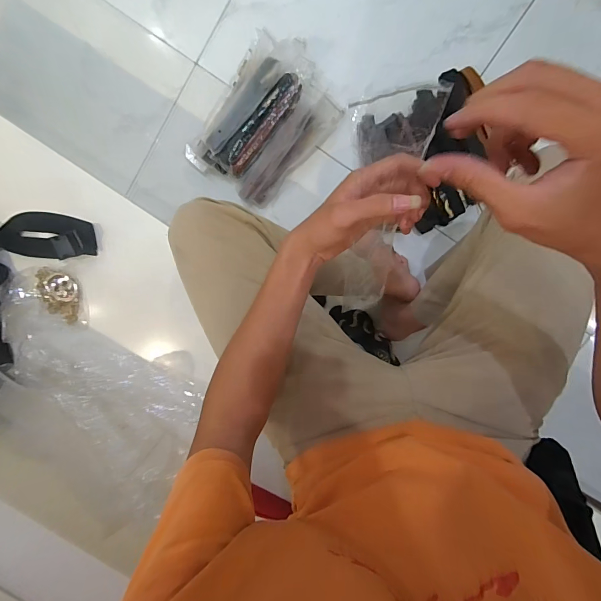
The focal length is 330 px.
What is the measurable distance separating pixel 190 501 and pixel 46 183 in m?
0.602

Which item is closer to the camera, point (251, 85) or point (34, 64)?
point (251, 85)

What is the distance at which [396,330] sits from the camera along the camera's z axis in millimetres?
791

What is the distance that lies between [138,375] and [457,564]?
22.27 inches

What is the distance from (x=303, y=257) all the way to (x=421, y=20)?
786 mm

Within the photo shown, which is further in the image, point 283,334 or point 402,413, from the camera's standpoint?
point 402,413

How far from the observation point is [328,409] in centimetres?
45.0

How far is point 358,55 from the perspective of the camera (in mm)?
811

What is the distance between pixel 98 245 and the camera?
613 millimetres

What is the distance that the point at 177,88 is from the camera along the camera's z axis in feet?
2.786

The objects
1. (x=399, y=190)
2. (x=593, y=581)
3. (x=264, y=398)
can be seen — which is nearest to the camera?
(x=593, y=581)

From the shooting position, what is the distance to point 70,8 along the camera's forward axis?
844 mm

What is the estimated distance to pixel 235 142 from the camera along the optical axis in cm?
77.6

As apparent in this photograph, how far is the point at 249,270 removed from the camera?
1.654 feet

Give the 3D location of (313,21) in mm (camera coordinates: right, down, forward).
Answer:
(31, -668, 801)

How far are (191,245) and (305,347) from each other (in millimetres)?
216

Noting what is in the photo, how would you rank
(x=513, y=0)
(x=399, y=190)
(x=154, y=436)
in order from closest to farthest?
(x=399, y=190) → (x=154, y=436) → (x=513, y=0)

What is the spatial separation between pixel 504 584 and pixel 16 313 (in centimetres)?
80.6

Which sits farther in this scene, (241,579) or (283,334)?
(283,334)

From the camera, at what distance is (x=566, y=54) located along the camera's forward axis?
0.737 m

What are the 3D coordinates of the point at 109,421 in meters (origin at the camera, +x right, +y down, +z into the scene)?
(-0.355, 0.224, 0.621)

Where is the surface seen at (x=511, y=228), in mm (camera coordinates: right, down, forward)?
(133, -46, 211)

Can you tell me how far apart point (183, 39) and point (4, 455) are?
97.6 centimetres
